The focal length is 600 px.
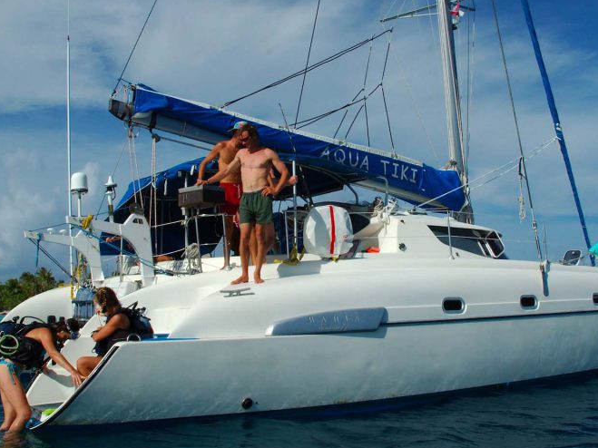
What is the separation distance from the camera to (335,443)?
447 cm

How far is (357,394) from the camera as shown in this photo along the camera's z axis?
17.4 feet

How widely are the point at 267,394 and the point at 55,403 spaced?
196 cm

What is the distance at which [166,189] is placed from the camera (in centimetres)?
858

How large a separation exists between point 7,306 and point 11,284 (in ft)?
13.8

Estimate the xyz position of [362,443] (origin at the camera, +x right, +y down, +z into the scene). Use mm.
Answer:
(477, 1649, 4453)

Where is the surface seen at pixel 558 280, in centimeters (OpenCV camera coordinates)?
(299, 65, 676)

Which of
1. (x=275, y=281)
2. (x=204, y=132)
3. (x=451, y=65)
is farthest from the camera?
(x=451, y=65)

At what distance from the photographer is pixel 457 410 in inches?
216

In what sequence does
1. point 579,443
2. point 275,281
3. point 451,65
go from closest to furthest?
1. point 579,443
2. point 275,281
3. point 451,65

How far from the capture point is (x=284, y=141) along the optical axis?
717cm

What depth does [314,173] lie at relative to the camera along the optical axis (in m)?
7.76

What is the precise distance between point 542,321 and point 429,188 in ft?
8.56

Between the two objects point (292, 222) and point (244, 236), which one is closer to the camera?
point (244, 236)

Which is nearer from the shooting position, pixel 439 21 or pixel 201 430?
pixel 201 430

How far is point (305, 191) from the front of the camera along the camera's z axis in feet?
24.6

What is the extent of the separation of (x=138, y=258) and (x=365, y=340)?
336 cm

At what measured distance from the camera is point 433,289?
5829 millimetres

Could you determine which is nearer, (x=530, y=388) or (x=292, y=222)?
(x=530, y=388)

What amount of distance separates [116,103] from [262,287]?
122 inches

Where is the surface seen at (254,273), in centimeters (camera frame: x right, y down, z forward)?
(-42, 47, 571)

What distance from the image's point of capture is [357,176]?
750cm

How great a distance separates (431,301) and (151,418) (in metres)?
2.75
